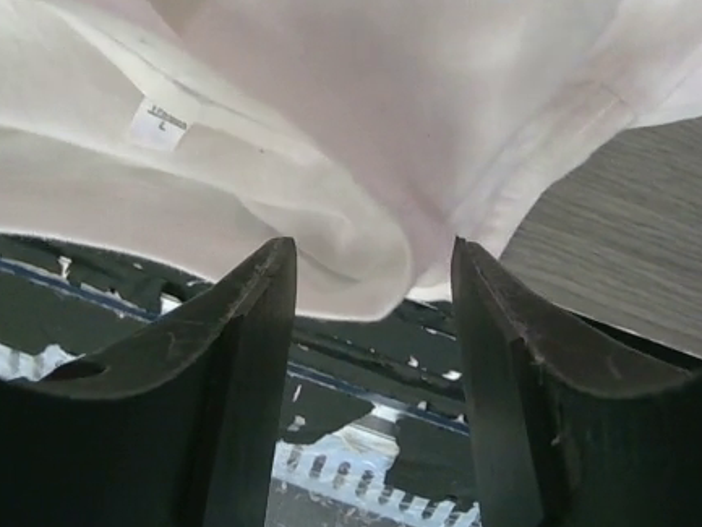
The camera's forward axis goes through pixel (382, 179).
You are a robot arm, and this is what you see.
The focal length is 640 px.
Roughly where is the size label relative to the camera, in centimeters? Use x forward, y left, z up for the axes and give x, y, z. (16.9, 6.0, 1.3)
